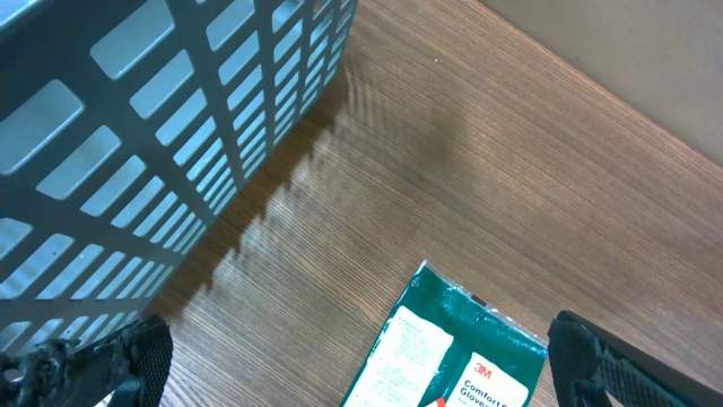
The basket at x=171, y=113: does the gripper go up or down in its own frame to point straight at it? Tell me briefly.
Move up.
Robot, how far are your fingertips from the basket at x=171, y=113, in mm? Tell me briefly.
111 mm in a straight line.
